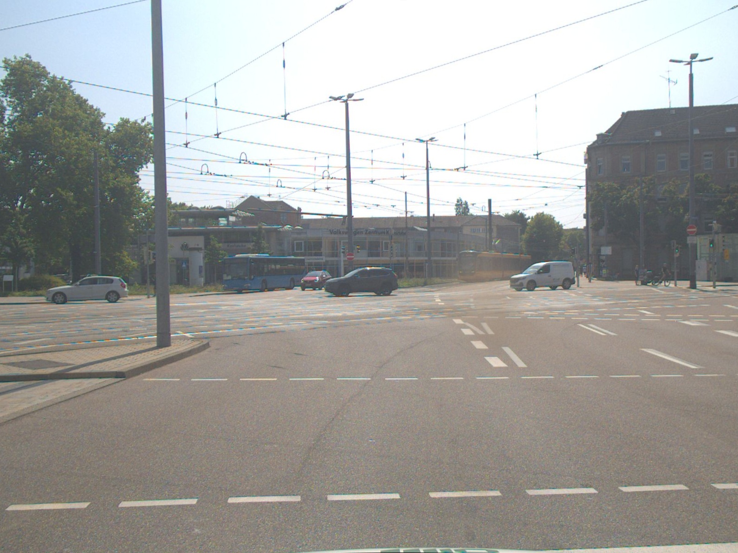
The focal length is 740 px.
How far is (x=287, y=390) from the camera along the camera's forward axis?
984 centimetres

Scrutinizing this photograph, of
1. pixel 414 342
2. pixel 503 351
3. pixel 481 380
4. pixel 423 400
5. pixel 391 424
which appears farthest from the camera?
pixel 414 342

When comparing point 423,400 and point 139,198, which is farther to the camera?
point 139,198

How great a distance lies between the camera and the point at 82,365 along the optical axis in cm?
1149

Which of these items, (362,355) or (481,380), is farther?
(362,355)

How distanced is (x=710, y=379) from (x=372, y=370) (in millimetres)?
5103

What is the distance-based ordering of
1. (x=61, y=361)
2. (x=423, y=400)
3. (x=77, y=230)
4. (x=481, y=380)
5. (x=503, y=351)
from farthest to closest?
(x=77, y=230) > (x=503, y=351) > (x=61, y=361) > (x=481, y=380) > (x=423, y=400)

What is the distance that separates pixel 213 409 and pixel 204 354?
5.88 meters

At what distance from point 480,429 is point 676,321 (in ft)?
54.2

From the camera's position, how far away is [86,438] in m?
7.02

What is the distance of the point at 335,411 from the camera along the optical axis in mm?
8385

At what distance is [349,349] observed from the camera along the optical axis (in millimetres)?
15114

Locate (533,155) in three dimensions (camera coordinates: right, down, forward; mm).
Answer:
(6428, -4499, 28805)

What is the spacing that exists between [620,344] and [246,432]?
10.8 metres

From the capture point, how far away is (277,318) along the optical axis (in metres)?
24.2

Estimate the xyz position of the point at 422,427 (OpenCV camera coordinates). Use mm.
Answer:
(534, 1442, 7425)

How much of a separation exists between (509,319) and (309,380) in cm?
1300

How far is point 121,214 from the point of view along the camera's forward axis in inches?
2830

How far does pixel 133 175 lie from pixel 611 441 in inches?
3118

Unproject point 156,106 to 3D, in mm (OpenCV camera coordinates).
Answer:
(-4008, -3059, 14194)

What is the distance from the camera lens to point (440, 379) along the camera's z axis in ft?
35.9

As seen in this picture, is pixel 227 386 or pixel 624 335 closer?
pixel 227 386

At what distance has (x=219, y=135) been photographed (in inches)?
911
